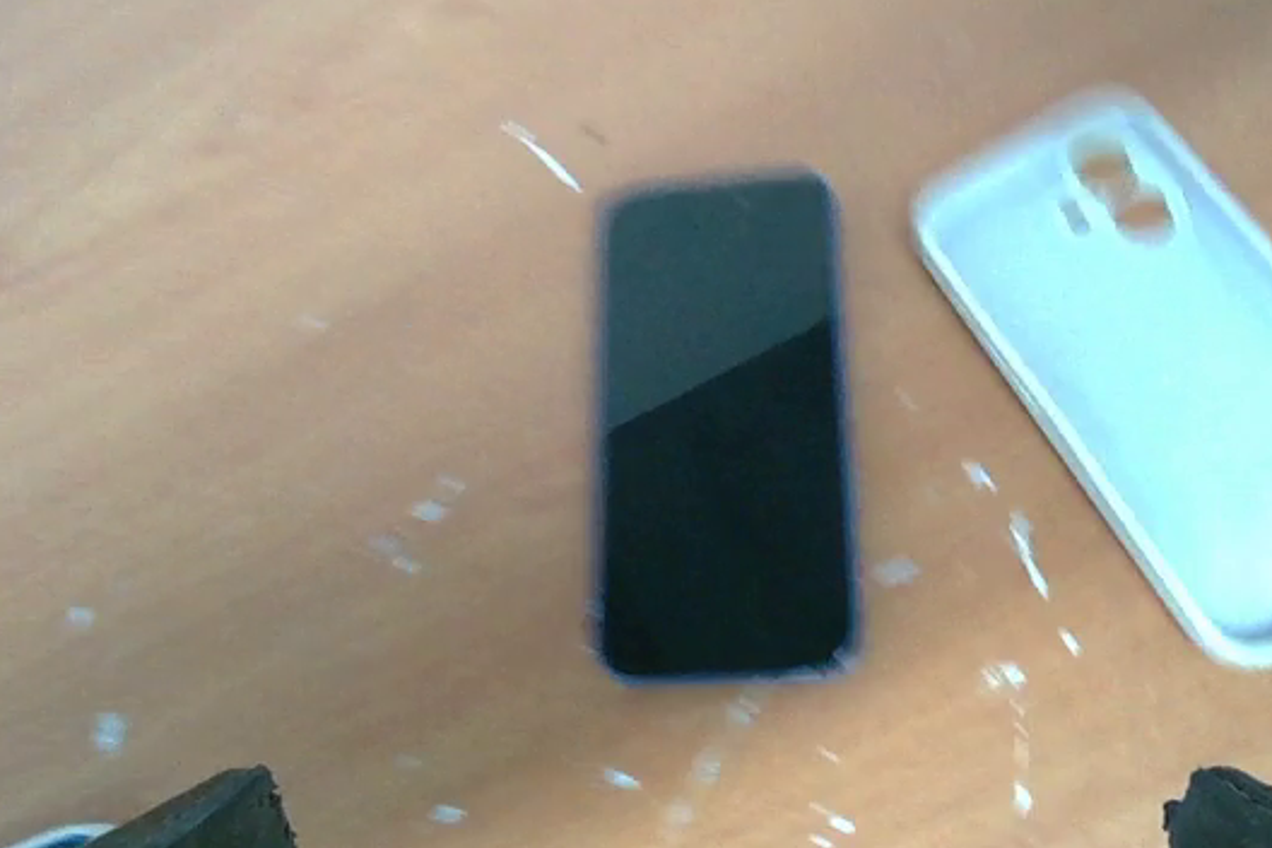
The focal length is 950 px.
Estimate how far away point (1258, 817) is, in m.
0.083
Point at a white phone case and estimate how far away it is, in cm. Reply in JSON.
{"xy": [1203, 386], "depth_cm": 25.2}
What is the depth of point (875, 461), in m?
0.262
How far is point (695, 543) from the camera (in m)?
0.257
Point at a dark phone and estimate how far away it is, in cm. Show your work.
Pixel: (721, 422)
Edge pixels: (594, 435), (846, 422)
Span in the image = √((846 − 594)² + (435 − 422)²) = 252 px
Real span ≈ 7.2 cm
Depth = focal length × real span / span in the image = 950 × 7.2 / 252 = 27.1 cm
